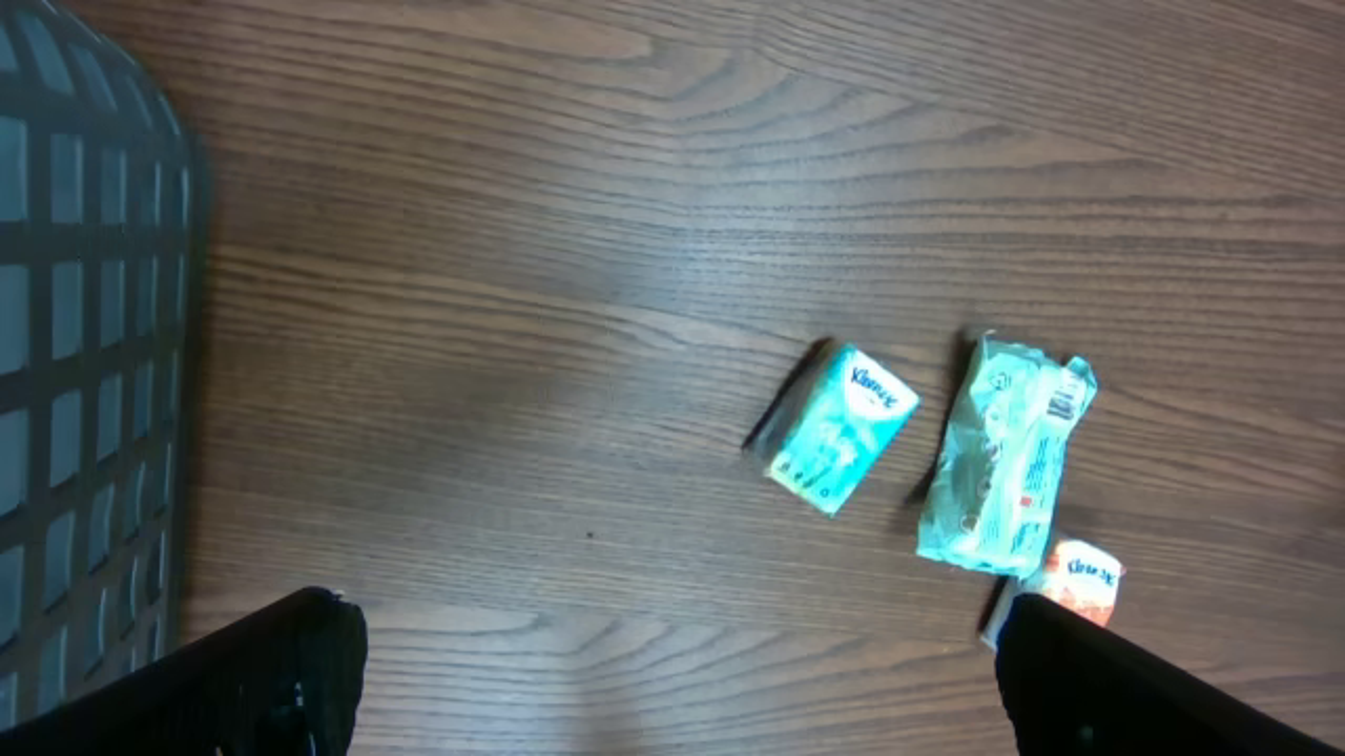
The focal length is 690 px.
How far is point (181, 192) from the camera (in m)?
0.26
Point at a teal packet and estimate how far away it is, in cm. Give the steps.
Location: (1024, 397)
Edges: (971, 567), (1039, 351)
Span in pixels = √((1039 − 971)² + (567 − 351)²) = 226 px
Physical span ≈ 11.5 cm
Distance from the camera = focal length × physical span ÷ span in pixels = 690 × 11.5 ÷ 226 = 35.1 cm
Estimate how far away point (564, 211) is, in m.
0.32
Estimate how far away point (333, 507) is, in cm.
32.2
